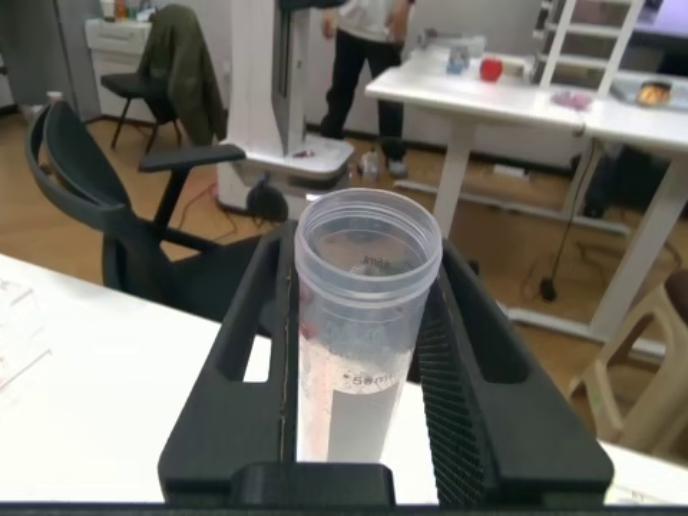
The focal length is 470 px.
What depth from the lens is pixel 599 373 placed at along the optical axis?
1.254m

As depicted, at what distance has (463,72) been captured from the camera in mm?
1676

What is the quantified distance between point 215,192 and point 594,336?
172.8 centimetres

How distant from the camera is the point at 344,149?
7.048 feet

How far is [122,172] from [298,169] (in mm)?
1079

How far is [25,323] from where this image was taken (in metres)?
0.355

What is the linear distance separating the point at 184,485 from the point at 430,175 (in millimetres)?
2827

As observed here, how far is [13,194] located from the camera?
2077mm

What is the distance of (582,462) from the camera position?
0.092m

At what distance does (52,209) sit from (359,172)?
5.105 ft

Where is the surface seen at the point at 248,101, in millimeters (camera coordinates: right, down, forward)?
(-395, -648, 1908)

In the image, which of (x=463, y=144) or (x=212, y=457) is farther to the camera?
(x=463, y=144)

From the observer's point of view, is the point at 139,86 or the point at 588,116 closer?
the point at 588,116

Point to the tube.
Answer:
[359, 330]

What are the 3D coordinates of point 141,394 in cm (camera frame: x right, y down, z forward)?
(-16.2, 10.9, 36.1)

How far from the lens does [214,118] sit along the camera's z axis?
8.389ft

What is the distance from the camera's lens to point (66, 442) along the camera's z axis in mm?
319

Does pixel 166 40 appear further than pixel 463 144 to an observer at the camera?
Yes
